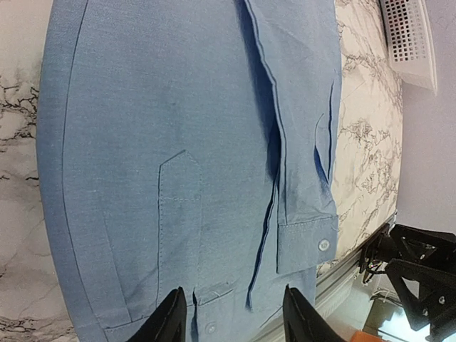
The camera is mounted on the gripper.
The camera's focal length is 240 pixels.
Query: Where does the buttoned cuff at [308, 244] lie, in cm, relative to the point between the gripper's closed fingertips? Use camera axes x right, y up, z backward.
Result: (7.8, -1.8, -14.2)
